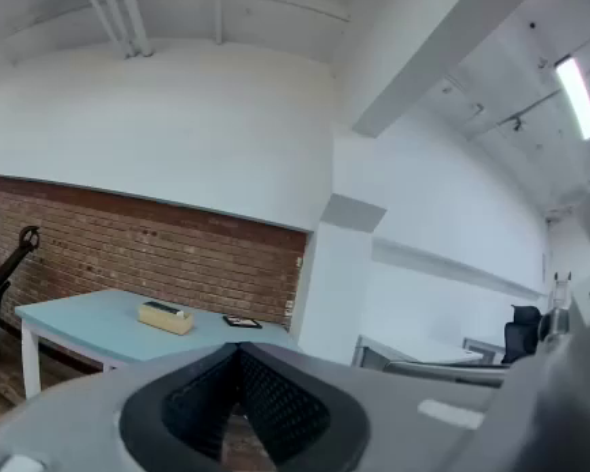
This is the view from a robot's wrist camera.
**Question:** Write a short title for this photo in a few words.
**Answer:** Room with blue-topped table

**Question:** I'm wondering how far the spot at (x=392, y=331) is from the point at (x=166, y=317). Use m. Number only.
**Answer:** 1.76

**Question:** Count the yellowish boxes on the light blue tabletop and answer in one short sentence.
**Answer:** There is one yellowish box on the tabletop.

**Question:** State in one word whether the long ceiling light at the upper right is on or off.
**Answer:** On

